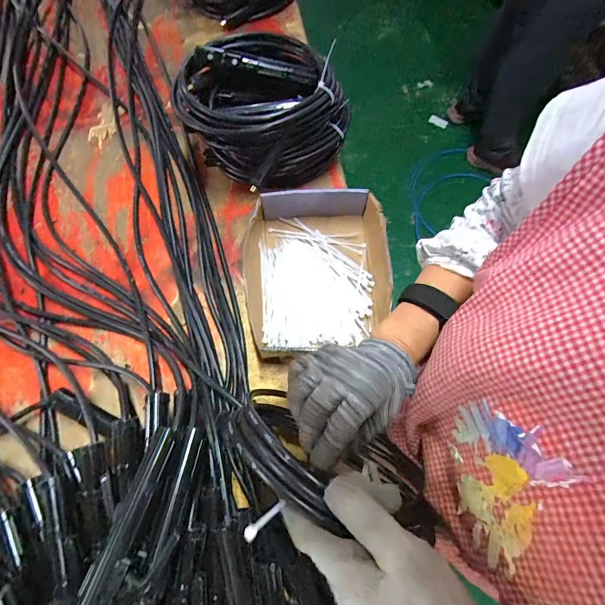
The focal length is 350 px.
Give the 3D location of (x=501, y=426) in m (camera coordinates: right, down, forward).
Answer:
(0.127, 0.079, 0.225)

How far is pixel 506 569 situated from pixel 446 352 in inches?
5.39

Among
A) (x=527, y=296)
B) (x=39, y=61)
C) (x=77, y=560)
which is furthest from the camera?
(x=39, y=61)

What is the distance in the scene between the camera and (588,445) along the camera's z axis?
0.186m

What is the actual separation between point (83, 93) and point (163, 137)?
21.2 centimetres

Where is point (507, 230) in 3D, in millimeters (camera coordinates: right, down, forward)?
(184, -65, 315)

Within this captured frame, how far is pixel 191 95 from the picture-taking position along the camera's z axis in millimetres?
505

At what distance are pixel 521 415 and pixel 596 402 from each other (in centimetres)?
4.3

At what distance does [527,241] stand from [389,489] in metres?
0.205

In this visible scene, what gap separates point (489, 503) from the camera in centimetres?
23.2

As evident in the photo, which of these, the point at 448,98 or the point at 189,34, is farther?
the point at 448,98

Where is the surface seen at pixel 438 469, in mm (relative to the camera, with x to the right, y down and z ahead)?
(110, 135, 284)

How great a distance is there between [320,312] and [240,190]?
10.22 inches

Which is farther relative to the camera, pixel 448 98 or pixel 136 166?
pixel 448 98

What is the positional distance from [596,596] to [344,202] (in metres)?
0.482

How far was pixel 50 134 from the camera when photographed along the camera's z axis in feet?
2.049

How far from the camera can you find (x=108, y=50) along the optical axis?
2.293ft

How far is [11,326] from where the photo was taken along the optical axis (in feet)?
1.677

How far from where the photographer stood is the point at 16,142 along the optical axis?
616 mm

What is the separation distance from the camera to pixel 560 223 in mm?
222

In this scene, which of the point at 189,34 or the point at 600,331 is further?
the point at 189,34

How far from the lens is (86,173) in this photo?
0.608 metres

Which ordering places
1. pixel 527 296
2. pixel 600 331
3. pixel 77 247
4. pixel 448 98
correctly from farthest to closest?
1. pixel 448 98
2. pixel 77 247
3. pixel 527 296
4. pixel 600 331
